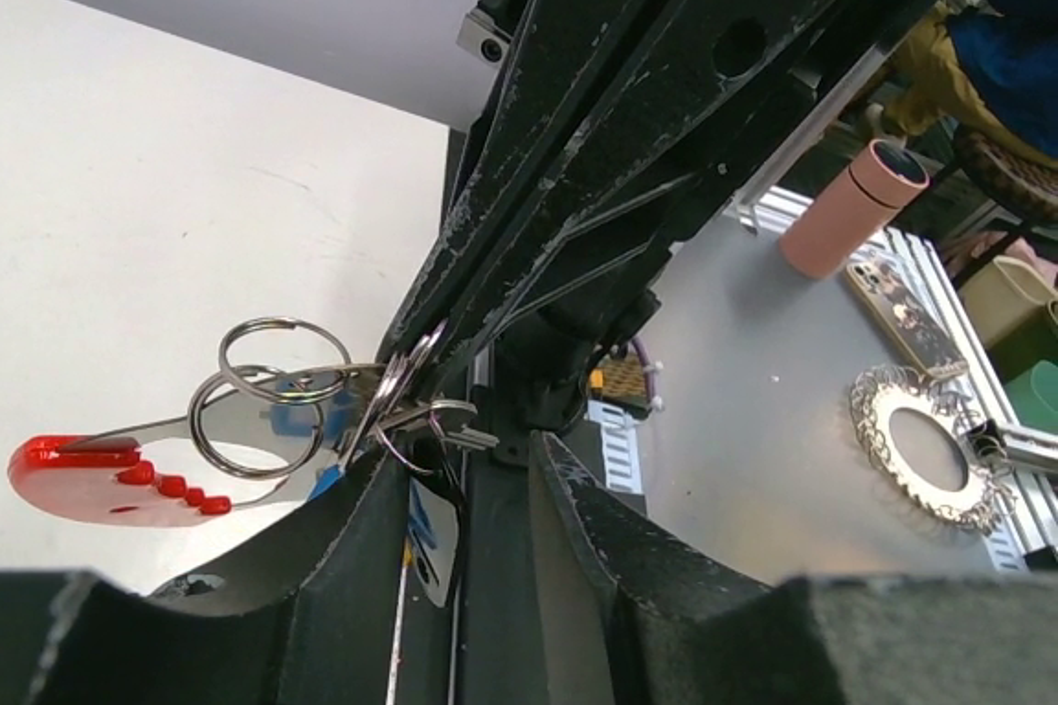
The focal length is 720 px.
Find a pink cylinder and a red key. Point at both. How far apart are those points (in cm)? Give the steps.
Pink cylinder: at (856, 208), depth ≈ 68.2 cm
Red key: at (87, 469), depth ≈ 14.5 cm
Difference in the image plane ≈ 47.5 cm
Depth difference = 68.2 − 14.5 = 53.7 cm
Distance = √(difference in the image plane² + depth difference²) = √(47.5² + 53.7²) = 71.7 cm
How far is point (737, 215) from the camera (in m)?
0.764
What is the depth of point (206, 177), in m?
0.537
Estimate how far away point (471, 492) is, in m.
0.461
